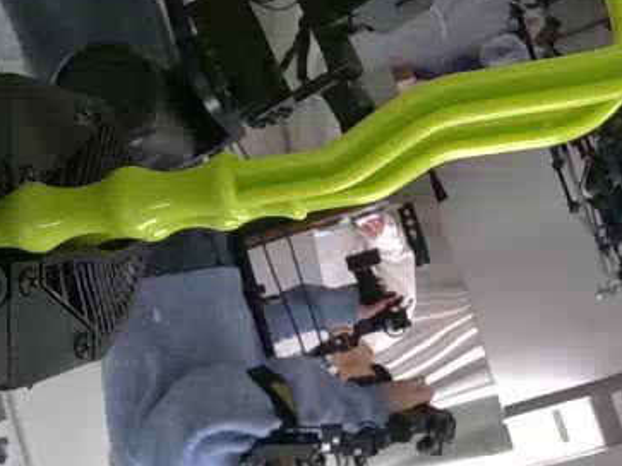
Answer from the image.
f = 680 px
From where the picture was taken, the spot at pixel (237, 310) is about 1.094m away.
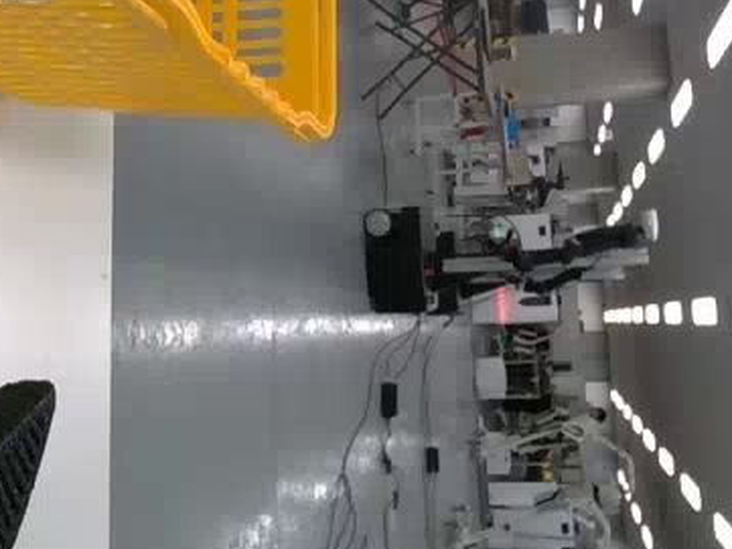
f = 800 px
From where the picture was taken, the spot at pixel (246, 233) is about 2.793m away.
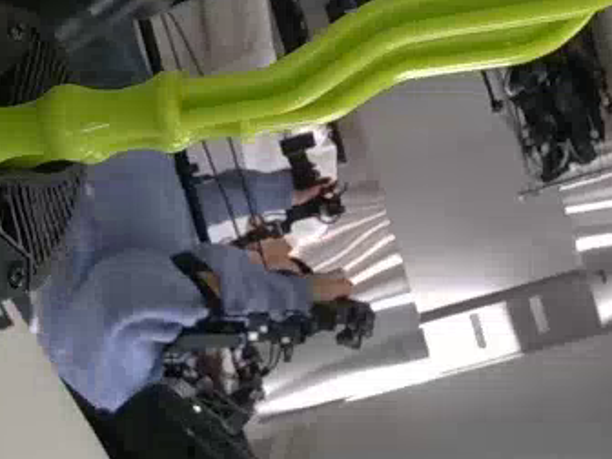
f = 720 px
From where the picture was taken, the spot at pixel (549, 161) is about 3.216m away.
